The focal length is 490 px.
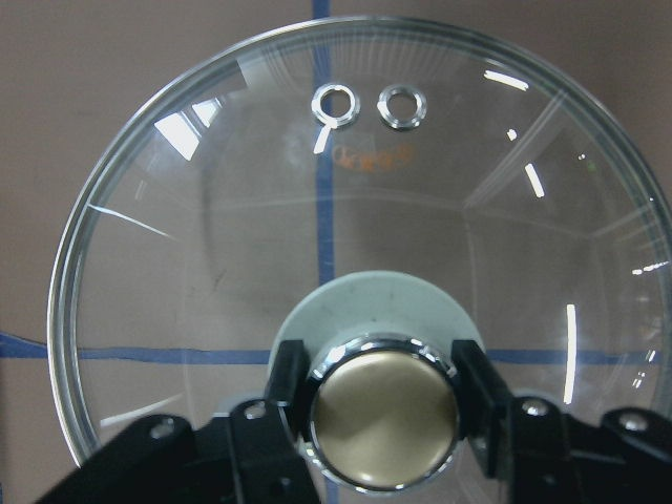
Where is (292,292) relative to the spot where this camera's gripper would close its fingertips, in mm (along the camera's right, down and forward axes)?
(-45, -12, 154)

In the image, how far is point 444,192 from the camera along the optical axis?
0.957ft

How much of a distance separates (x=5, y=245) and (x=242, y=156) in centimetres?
16.7

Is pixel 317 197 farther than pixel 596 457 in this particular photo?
Yes

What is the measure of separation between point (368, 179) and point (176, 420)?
20.7 centimetres

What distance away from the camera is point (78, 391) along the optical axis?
0.644ft

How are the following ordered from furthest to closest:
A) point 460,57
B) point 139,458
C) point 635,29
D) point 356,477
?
point 635,29
point 460,57
point 356,477
point 139,458

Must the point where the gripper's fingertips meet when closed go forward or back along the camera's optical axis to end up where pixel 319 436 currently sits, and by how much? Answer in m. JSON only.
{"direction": "back", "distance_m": 0.033}

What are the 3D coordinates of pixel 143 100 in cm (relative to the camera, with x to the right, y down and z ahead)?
(-12.0, -9.0, 29.3)

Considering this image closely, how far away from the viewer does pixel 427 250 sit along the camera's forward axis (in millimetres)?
307

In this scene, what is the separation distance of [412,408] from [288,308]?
0.649 feet

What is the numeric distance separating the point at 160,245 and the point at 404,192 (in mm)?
156

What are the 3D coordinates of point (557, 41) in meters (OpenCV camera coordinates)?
(0.123, -0.121, 0.283)

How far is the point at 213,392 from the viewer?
0.328 meters

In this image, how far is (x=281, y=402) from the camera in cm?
11.6

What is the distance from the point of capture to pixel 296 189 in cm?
29.6

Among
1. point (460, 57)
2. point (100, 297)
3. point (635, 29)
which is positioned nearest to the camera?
point (460, 57)

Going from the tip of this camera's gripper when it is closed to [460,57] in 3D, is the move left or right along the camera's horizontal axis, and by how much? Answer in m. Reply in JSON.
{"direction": "right", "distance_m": 0.033}

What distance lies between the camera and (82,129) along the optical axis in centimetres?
29.7

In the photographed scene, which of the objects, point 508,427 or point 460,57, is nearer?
point 508,427

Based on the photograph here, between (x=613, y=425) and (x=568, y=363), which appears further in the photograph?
(x=568, y=363)

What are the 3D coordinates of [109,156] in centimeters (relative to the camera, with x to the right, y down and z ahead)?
(-8.8, -3.5, 18.5)

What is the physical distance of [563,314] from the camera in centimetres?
31.1

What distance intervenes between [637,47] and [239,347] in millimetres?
301

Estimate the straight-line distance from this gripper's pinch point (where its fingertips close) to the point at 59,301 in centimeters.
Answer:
12.7

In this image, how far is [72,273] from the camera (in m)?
0.190

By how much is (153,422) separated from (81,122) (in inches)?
9.93
